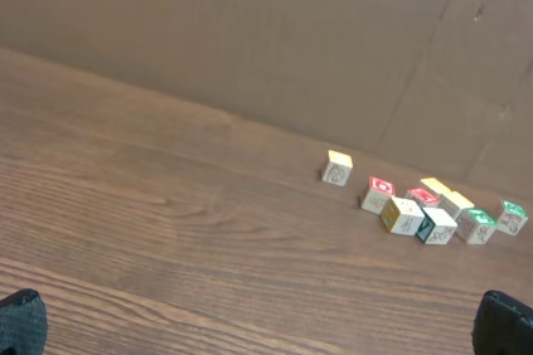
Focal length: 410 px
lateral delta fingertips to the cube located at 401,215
right: 16.0 centimetres
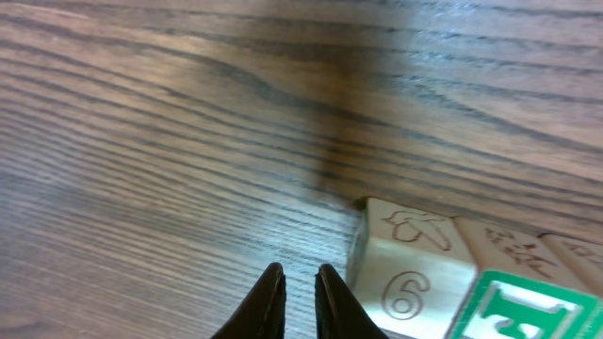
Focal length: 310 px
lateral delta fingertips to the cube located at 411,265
right: 3.1 centimetres
